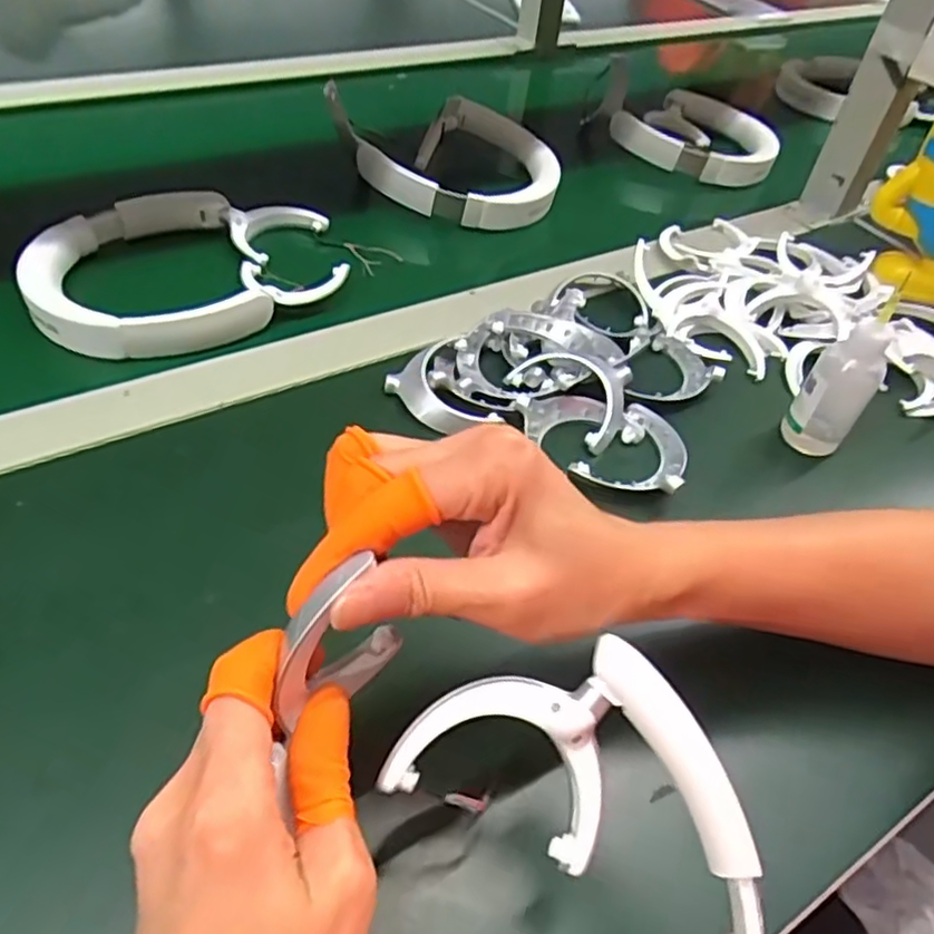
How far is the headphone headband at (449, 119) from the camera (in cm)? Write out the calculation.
Opposite edges: (330, 113), (561, 177)
True size ≈ 19.8 cm
Size in the image = √((561 - 330)² + (177 - 113)²) = 240 px
Focal length ≈ 740 px
Distance from the camera = focal length · true size / size in the image = 740 · 19.8 / 240 = 61.0 cm
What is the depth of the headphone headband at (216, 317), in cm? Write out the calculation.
Opposite edges: (18, 289), (328, 227)
True size ≈ 21.1 cm
Size in the image = √((328 - 18)² + (289 - 227)²) = 316 px
Distance from the camera = focal length · true size / size in the image = 740 · 21.1 / 316 = 49.4 cm
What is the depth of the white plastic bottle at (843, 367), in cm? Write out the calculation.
Opposite edges: (908, 278), (794, 450)
True size ≈ 11.7 cm
Size in the image = √((908 - 794)² + (450 - 278)²) = 206 px
Distance from the camera = focal length · true size / size in the image = 740 · 11.7 / 206 = 42.0 cm
